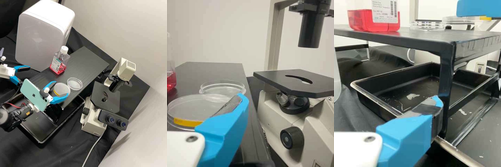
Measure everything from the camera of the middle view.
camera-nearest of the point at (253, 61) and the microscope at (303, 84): microscope at (303, 84)
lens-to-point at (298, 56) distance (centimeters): 109.4
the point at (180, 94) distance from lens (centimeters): 30.9
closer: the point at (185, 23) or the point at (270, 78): point at (270, 78)
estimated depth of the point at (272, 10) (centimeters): 43.2
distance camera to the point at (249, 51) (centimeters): 108.7
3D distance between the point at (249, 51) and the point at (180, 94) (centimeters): 82.9
